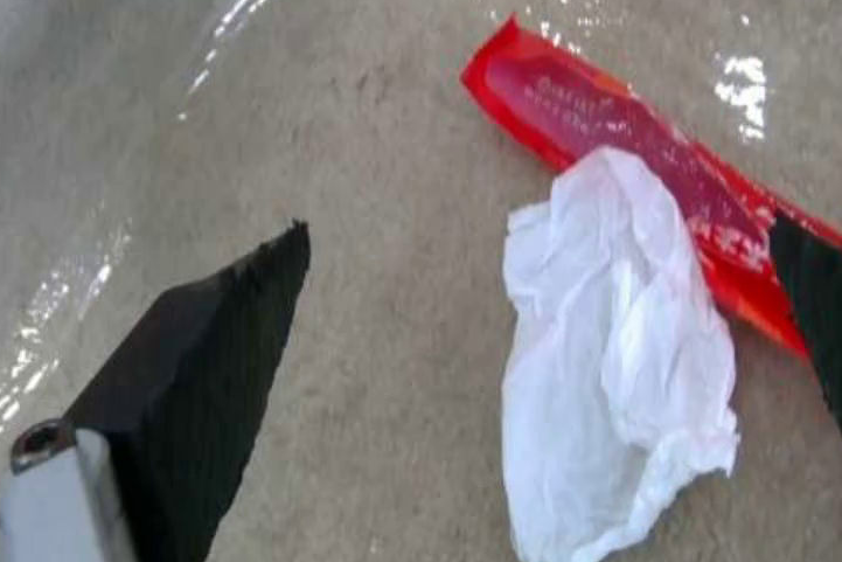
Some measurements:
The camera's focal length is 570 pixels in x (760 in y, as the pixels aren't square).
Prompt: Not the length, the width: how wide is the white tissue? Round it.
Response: 8 cm

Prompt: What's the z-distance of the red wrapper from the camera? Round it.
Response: 21 cm

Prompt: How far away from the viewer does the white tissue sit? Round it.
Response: 20 cm

